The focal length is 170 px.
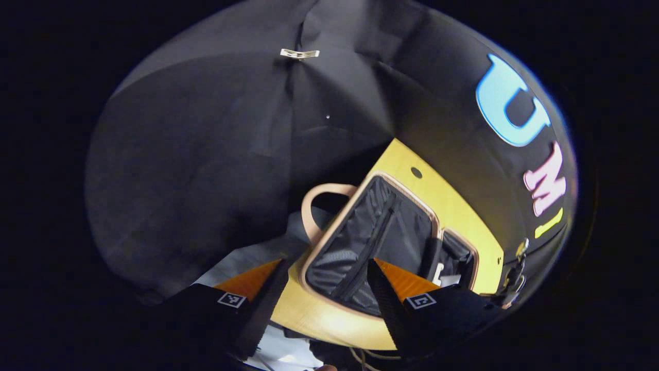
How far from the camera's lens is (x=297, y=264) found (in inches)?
9.79

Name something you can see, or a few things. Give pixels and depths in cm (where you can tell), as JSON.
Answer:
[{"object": "suitcase", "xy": [360, 232], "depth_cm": 28.4}, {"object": "beige handle", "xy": [322, 198]}]

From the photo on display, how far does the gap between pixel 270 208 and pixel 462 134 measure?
780mm

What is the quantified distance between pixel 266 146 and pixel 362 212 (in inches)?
13.32

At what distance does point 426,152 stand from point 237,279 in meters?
0.70

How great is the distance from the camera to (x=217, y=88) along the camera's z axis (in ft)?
0.75

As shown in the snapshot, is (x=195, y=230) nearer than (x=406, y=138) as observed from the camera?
Yes

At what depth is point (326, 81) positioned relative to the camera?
1.291ft

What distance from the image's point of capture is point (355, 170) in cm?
84.1

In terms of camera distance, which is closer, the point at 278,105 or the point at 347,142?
the point at 278,105

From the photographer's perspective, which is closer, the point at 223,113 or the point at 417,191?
the point at 223,113

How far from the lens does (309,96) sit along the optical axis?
0.42 metres

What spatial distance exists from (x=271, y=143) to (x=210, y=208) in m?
0.32

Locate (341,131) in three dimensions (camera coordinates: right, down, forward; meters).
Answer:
(0.031, -0.255, 0.613)

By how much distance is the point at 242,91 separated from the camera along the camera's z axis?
11.16 inches

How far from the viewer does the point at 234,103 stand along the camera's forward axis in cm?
29.2

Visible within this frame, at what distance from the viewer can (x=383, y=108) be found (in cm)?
51.0

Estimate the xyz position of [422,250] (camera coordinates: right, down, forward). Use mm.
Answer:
(196, 153, 303)
